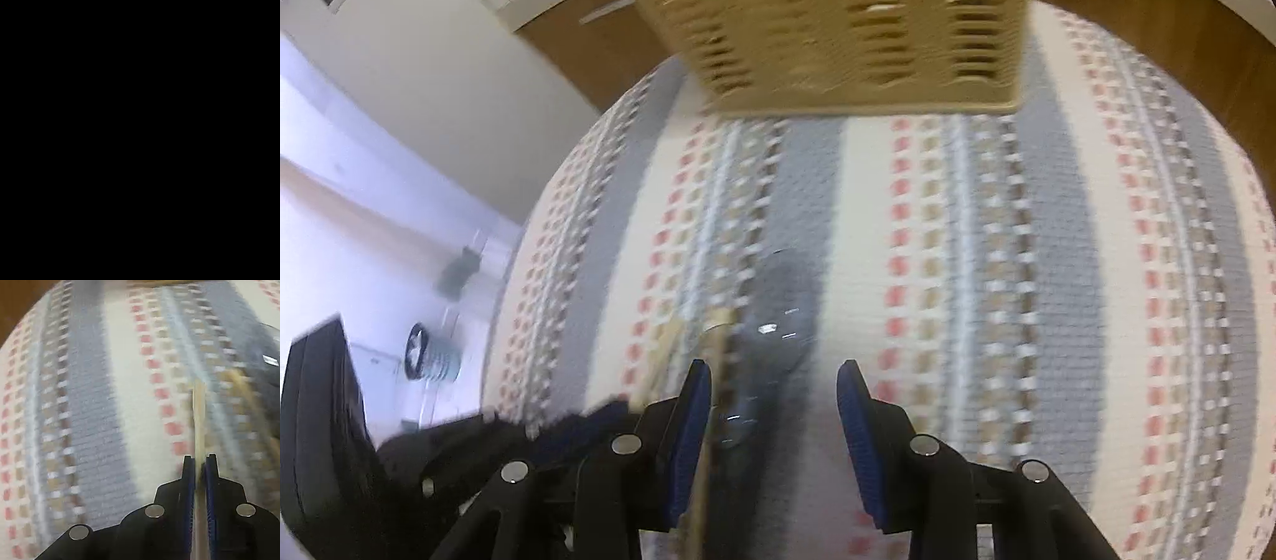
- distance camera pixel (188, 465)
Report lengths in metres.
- approximately 0.112 m
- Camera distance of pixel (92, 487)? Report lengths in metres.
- approximately 0.137 m
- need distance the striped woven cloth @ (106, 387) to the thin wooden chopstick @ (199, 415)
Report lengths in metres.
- approximately 0.065 m
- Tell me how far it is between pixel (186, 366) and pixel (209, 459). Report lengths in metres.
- approximately 0.073 m
